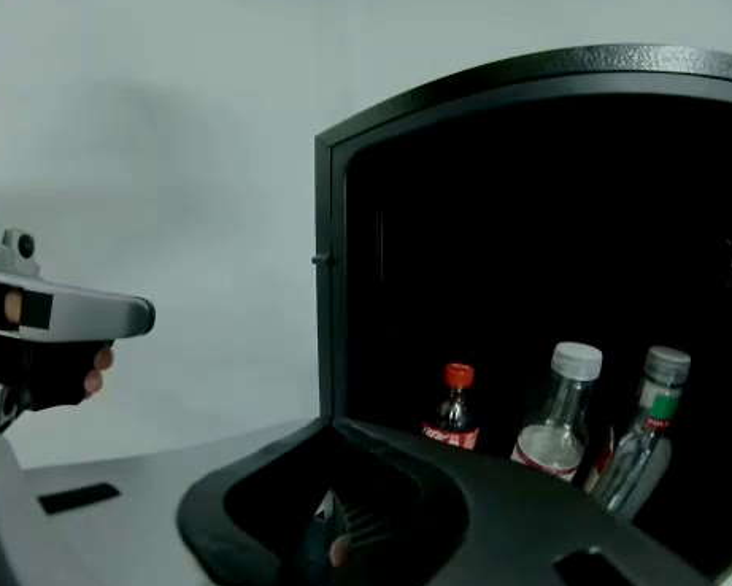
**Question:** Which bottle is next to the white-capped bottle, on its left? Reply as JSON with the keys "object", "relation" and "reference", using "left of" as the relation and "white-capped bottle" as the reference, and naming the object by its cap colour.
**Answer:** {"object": "red-capped bottle", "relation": "left of", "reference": "white-capped bottle"}

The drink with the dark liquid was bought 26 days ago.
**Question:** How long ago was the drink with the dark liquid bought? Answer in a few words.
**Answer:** 26 days ago

**Question:** From where the camera is, is the surface at (337, 389) the more distant one compared to the red-capped cola bottle at (454, 405)? Reply YES or NO.
**Answer:** NO

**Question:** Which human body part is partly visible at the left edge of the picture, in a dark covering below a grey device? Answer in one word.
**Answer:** Hand

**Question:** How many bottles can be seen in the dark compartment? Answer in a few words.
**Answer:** Three bottles

